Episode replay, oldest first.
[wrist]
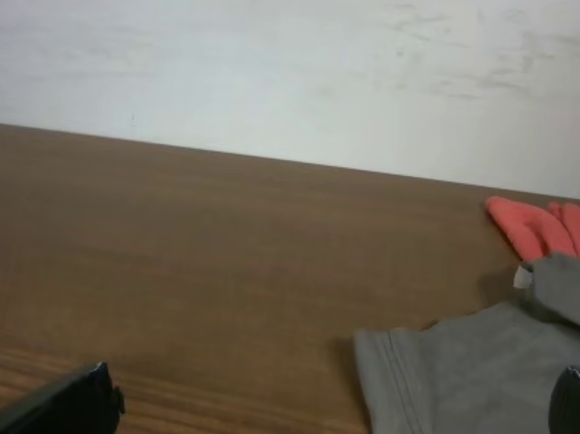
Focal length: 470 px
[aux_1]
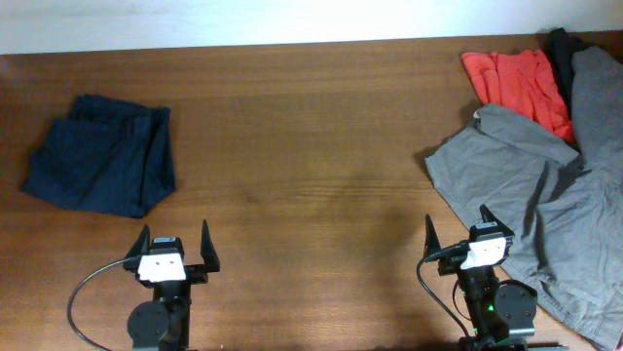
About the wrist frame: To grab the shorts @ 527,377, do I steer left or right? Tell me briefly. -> Going by the photo, right.
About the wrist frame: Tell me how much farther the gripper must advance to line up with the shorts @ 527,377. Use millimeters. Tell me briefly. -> It's 185 millimeters.
